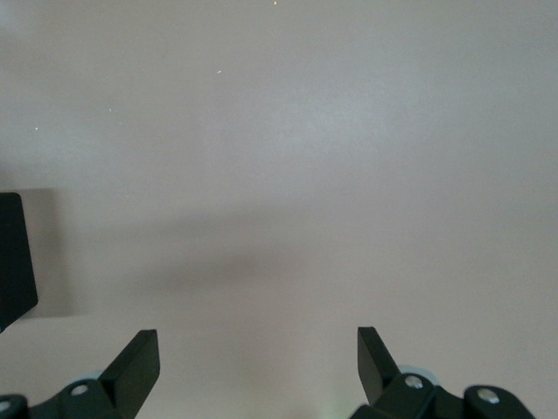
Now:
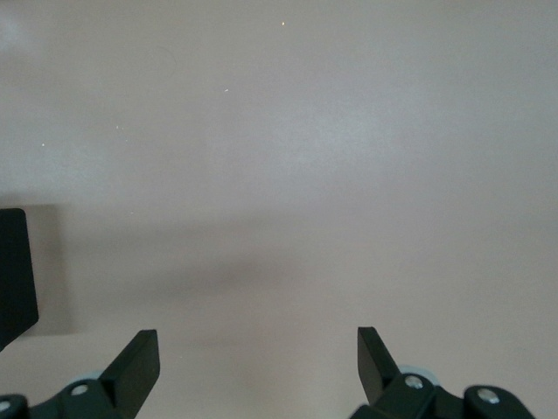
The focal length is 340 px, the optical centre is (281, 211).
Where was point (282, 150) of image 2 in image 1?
[276, 132]
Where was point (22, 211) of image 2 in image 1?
[18, 195]
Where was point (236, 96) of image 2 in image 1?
[229, 77]
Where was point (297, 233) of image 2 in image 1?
[292, 215]
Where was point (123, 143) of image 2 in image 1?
[117, 125]
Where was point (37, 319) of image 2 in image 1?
[36, 302]
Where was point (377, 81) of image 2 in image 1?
[370, 61]
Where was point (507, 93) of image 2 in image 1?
[500, 71]
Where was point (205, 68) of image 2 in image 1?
[197, 49]
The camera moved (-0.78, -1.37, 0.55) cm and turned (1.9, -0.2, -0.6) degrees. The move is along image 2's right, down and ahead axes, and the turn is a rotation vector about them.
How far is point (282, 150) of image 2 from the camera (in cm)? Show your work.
Match in image 1: (276, 132)
Lens distortion: small
Corrected for the turn = (276, 132) rotated by (-1.9, 0.2, 0.6) degrees = (278, 144)
Parallax in y = 144 - 150 = -6 px, too small to triangulate
Depth ≈ 59.7 cm
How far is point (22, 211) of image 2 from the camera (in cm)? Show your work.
Match in image 1: (18, 195)
Lens distortion: small
Corrected for the turn = (18, 195) rotated by (-1.9, 0.2, 0.6) degrees = (20, 204)
Parallax in y = 204 - 211 = -7 px, too small to triangulate
Depth ≈ 60.8 cm
